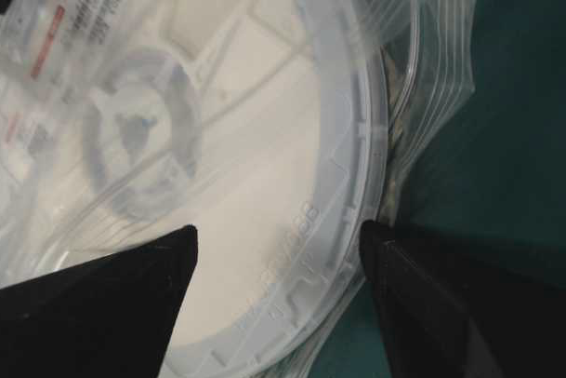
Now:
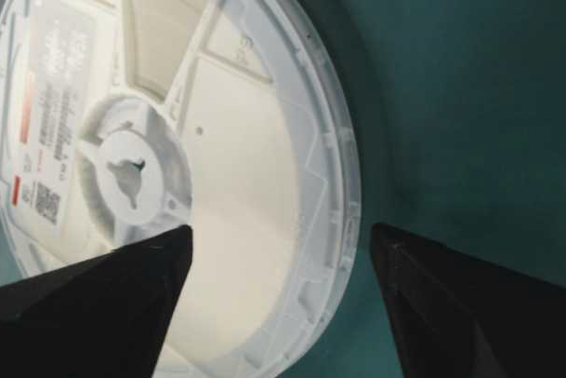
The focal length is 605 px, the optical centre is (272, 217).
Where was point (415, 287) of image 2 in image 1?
on the gripper
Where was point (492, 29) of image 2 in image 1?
out of view
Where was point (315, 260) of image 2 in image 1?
moved
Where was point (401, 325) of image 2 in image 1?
on the gripper
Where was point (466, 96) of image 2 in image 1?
out of view
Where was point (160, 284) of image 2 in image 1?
on the gripper
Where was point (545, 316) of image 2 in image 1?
on the gripper
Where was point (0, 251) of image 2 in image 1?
out of view
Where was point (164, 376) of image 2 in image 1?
out of view
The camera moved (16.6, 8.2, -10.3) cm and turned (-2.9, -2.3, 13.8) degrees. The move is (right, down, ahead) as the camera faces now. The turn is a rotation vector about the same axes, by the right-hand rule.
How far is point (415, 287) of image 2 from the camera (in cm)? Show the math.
Match in image 1: it moves with the camera, so can't triangulate
Depth ≈ 9.8 cm
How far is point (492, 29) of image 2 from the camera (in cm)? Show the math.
Match in image 1: out of view, so can't triangulate
Depth ≈ 14.5 cm
